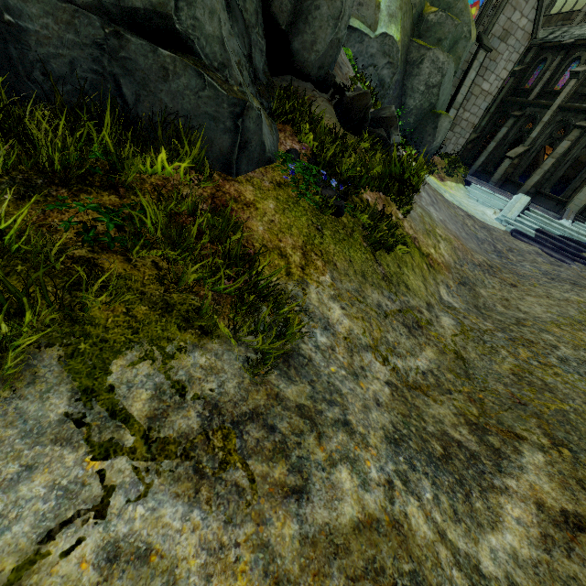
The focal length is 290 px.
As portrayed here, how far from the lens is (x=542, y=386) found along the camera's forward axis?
3367 millimetres

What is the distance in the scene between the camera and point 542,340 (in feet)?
14.8

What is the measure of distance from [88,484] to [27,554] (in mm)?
214

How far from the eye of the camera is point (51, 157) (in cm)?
204

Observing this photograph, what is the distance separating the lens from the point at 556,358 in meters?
4.04

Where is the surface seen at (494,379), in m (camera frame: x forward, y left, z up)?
(3.38, -2.33, -1.00)

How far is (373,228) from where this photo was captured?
4098 mm

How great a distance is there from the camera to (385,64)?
459 inches

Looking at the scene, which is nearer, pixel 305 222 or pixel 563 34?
pixel 305 222

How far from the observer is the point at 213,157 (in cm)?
314

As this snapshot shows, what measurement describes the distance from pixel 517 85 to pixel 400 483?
30.9 meters

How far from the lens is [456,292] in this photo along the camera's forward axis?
545 cm

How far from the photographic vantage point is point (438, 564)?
1444 millimetres

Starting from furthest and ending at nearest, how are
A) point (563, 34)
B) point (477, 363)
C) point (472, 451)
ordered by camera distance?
point (563, 34) > point (477, 363) > point (472, 451)

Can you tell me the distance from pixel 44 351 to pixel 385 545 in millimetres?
1825

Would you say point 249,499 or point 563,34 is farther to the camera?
point 563,34

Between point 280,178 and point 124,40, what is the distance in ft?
6.52

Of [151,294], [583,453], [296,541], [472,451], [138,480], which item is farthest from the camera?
[583,453]

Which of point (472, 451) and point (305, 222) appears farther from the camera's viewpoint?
point (305, 222)

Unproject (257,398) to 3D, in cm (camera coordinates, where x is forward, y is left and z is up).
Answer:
(170, 20, -61)

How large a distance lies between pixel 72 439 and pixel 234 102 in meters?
3.06

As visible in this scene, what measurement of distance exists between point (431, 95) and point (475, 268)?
1089 centimetres

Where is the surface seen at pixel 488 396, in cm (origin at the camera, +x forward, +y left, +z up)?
(311, -208, -109)
